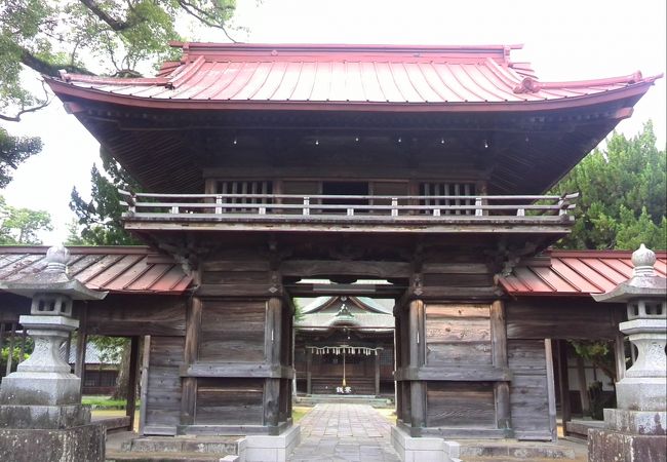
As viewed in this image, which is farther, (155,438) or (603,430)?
(155,438)

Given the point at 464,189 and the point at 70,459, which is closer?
the point at 70,459

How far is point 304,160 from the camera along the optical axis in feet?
38.7

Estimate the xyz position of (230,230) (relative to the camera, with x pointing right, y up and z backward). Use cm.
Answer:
(-191, 1, -1002)

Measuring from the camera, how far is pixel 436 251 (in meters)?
11.2

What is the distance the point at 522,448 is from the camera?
397 inches

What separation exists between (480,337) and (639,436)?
4.48 m

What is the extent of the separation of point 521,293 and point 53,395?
8.00 meters

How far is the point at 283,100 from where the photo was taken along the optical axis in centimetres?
1009

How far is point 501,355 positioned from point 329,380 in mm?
25263

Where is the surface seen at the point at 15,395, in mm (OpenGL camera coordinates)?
(-4187, -2171, -7113)

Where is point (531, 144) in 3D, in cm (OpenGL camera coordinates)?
(412, 181, -1125)

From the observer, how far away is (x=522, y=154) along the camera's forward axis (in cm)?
1172

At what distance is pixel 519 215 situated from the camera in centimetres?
1057

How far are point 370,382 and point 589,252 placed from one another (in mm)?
24224

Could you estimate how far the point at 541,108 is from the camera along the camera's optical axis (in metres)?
9.92

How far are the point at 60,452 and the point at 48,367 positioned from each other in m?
1.15

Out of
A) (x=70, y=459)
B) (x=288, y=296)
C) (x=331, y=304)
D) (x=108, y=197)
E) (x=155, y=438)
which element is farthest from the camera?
(x=331, y=304)

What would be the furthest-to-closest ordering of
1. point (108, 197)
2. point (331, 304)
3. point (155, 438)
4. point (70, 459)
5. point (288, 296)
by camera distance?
point (331, 304) > point (108, 197) > point (288, 296) > point (155, 438) > point (70, 459)

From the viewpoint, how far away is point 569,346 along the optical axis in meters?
21.0

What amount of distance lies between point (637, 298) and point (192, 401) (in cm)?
798

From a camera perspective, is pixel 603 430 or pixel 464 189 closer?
pixel 603 430

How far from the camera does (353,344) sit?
3369 cm
